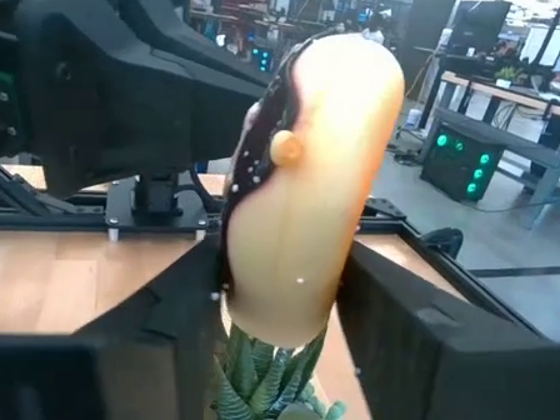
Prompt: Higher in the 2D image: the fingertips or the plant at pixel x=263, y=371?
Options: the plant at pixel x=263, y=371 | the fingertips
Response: the fingertips

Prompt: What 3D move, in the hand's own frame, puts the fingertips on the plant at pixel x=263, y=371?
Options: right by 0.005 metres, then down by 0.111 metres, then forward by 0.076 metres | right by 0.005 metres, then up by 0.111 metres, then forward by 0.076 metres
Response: right by 0.005 metres, then down by 0.111 metres, then forward by 0.076 metres

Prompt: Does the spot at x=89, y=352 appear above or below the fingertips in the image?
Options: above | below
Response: below

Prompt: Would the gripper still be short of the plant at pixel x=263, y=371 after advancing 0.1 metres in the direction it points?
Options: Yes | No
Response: No

